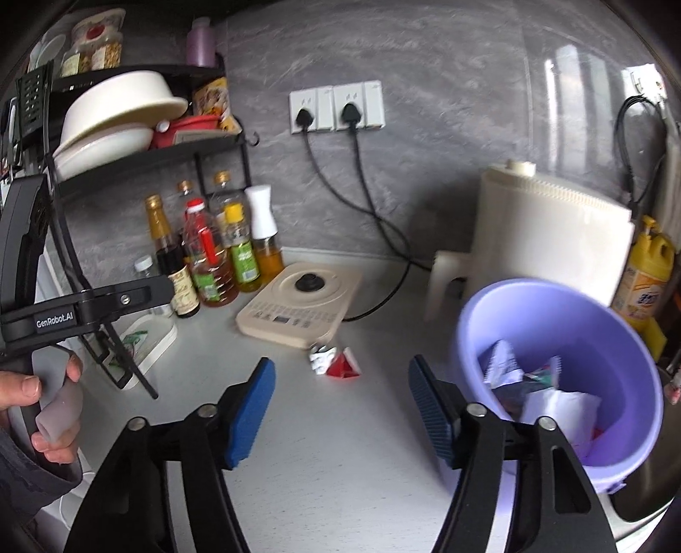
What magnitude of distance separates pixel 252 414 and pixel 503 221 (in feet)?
0.871

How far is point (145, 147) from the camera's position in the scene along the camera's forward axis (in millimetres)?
262

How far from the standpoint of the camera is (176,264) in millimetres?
417

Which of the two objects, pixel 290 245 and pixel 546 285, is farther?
pixel 290 245

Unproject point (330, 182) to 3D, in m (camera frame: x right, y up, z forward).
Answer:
(-0.021, 0.208, 0.468)

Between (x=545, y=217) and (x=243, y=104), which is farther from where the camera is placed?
(x=243, y=104)

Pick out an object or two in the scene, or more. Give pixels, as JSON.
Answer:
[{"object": "purple bin", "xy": [596, 306]}]

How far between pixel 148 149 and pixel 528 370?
600mm

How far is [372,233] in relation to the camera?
497 mm

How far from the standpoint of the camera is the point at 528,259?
206 millimetres

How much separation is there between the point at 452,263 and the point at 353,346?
0.185m

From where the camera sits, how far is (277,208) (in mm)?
538

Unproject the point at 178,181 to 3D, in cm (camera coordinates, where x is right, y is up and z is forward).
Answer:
(-38.4, 25.9, 49.0)

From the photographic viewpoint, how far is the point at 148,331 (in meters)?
0.395

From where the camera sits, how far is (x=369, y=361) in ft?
1.160

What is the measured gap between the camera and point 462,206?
40.8 centimetres

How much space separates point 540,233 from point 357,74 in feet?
1.278

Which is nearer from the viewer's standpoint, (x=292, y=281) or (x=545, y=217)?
(x=545, y=217)
